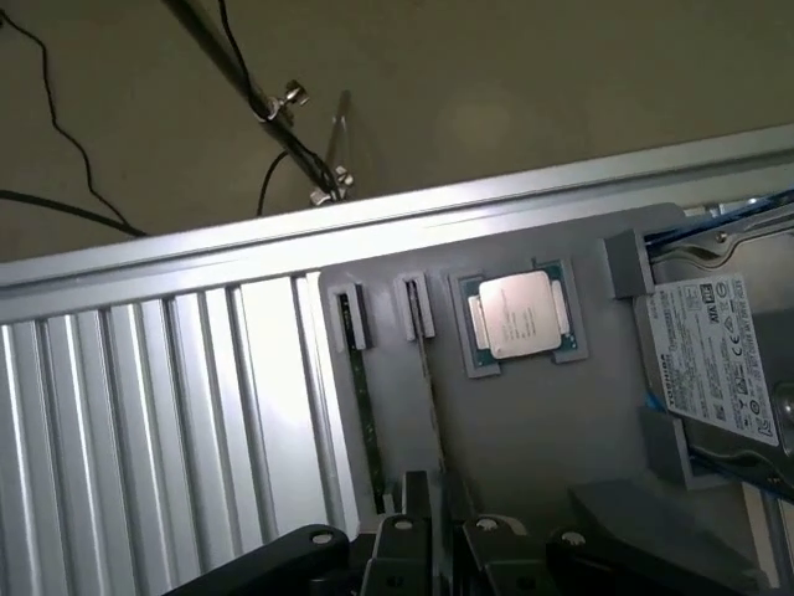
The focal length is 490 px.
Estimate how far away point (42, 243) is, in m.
1.145
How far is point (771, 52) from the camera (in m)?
1.089
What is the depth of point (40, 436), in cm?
28.4
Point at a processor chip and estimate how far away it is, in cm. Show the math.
Pixel: (516, 303)
Edges: (512, 276), (528, 353)
Size in the image = √((528 − 512)² + (353 − 276)²) = 79 px
Real size ≈ 4.0 cm
Depth = focal length × real size ÷ size in the image = 490 × 4.0 ÷ 79 = 24.8 cm
